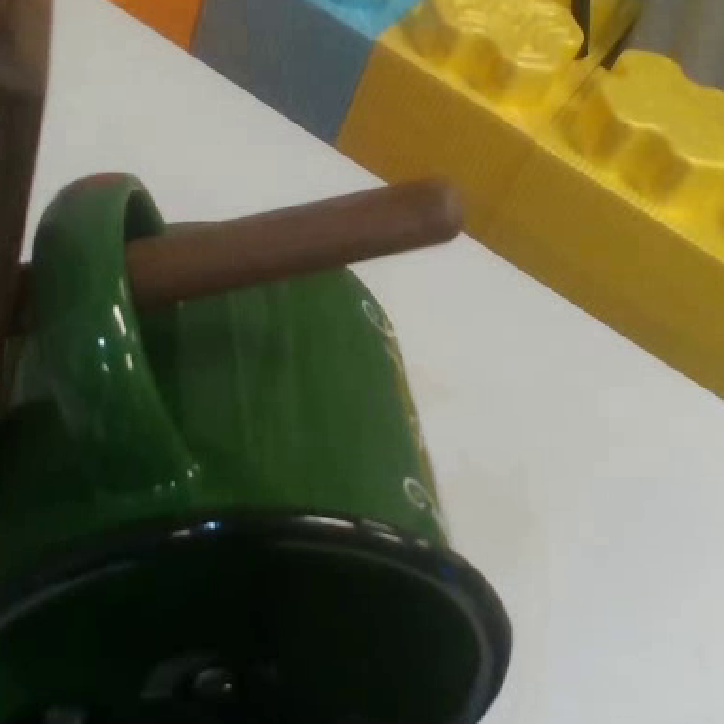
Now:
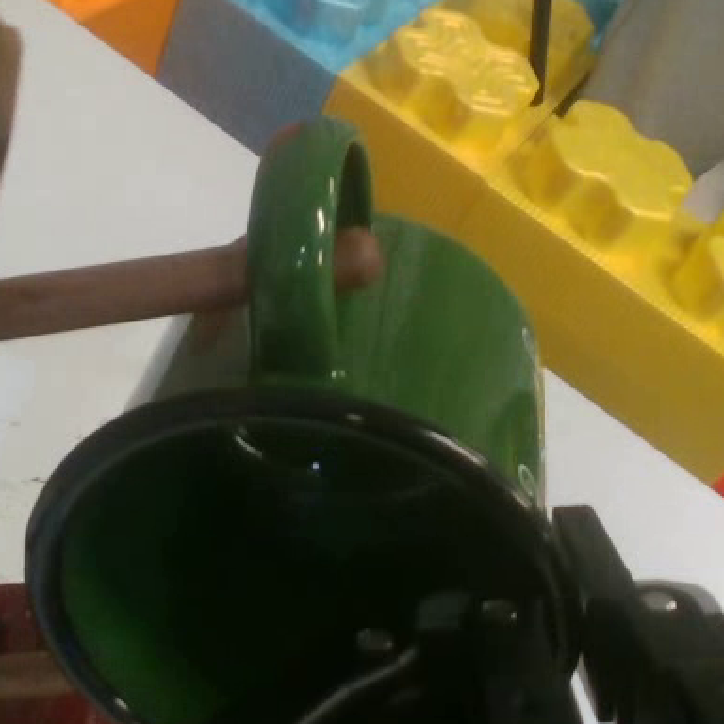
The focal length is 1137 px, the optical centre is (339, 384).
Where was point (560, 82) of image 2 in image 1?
[606, 32]
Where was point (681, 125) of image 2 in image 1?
out of view
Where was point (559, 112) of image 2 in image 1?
[606, 63]
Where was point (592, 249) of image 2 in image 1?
[649, 204]
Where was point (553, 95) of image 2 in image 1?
[599, 46]
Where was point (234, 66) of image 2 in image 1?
[269, 39]
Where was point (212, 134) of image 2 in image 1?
[252, 107]
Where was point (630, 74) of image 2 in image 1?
[678, 19]
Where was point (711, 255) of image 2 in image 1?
out of view
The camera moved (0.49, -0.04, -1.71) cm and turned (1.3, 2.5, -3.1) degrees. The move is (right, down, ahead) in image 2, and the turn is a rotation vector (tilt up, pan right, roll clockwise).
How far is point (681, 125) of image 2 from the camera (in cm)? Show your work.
In image 1: out of view, so can't triangulate
Depth ~ 108.8 cm
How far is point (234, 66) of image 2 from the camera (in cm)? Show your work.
In image 1: (269, 39)
Lens distortion: small
Corrected for the turn = (269, 39) rotated by (-1.3, -2.5, 3.1) degrees = (238, 61)
Disparity in y = 61 - 66 = -5 px, too small to triangulate
Depth ~ 98.1 cm
